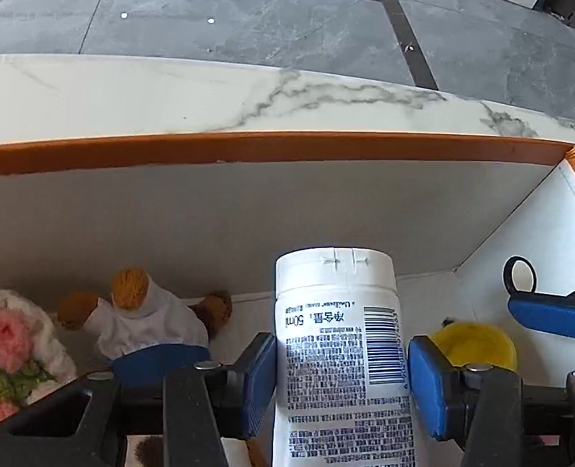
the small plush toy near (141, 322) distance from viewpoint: 0.17 m.
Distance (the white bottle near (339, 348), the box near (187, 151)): 0.07 m.
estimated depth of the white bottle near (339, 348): 0.14 m.
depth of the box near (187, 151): 0.15 m.
